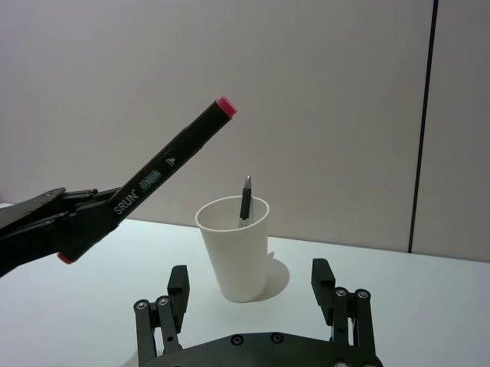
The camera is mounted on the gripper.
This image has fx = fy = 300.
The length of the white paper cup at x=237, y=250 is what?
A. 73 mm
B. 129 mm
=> B.
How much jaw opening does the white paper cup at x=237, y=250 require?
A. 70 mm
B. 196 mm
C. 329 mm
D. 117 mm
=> A.
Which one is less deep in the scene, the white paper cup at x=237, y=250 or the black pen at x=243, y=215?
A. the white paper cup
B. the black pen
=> A.
